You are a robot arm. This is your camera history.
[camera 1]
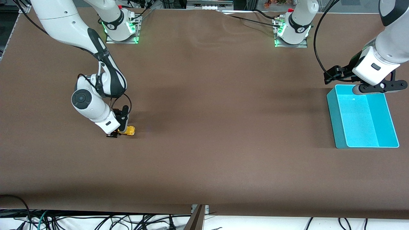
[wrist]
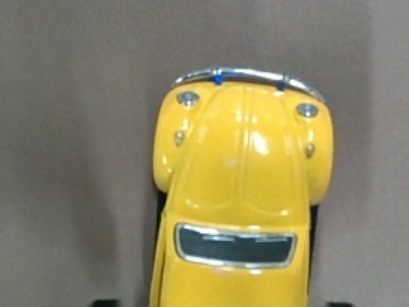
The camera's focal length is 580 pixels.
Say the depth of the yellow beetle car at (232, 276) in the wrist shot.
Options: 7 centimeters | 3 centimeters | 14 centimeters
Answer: 14 centimeters
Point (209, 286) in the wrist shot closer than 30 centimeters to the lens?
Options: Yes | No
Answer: Yes
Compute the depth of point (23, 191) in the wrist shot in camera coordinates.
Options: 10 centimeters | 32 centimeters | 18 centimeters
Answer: 18 centimeters
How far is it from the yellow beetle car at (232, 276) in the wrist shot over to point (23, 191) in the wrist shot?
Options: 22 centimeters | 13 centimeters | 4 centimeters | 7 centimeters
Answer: 7 centimeters
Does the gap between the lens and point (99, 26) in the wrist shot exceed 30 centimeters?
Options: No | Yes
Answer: No
